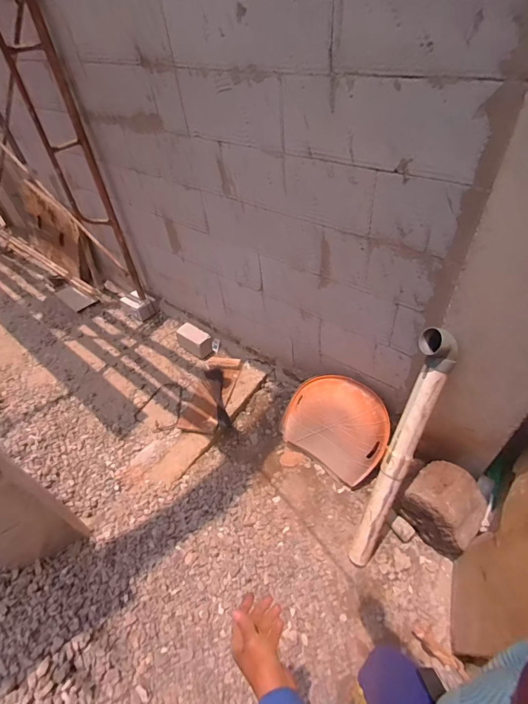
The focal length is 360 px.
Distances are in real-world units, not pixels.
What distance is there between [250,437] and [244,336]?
0.548 metres

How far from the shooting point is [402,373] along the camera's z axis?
52.20 inches

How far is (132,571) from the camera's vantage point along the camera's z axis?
1.189m

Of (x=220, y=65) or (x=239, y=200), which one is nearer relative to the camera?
(x=220, y=65)

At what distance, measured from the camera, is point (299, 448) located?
5.380ft

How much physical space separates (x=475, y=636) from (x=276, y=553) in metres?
0.635

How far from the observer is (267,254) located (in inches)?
57.72

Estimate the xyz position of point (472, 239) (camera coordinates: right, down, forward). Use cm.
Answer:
(49.5, -26.6, 85.9)

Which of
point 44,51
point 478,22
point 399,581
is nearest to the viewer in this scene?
point 478,22

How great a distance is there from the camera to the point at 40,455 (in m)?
1.733

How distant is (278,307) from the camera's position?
1.641 meters

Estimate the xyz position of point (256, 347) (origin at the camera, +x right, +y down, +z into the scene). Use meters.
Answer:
(-0.042, -0.025, 1.983)

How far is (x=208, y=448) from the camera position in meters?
1.758

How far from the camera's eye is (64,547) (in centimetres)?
120.4

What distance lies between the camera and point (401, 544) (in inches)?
52.54

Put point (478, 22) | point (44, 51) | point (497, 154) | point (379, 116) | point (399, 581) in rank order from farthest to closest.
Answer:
point (44, 51)
point (399, 581)
point (379, 116)
point (497, 154)
point (478, 22)

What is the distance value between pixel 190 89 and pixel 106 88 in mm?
523

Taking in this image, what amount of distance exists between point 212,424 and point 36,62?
1831 mm

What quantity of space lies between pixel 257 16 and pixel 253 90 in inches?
6.35

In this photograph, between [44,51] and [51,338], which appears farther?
[51,338]

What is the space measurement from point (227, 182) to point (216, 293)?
67.2cm

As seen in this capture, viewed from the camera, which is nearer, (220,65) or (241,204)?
(220,65)

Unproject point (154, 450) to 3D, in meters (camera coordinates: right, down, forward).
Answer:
(-0.545, 0.492, 1.798)
